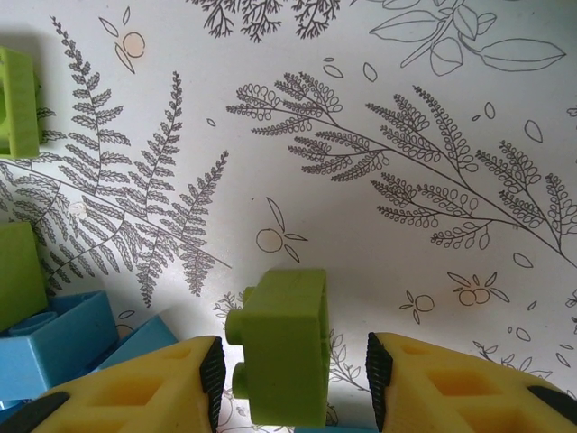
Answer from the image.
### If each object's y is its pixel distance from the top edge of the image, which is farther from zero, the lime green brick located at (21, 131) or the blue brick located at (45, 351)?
the blue brick

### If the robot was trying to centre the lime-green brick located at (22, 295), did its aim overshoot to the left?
no

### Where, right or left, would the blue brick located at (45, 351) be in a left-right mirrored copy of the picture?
right

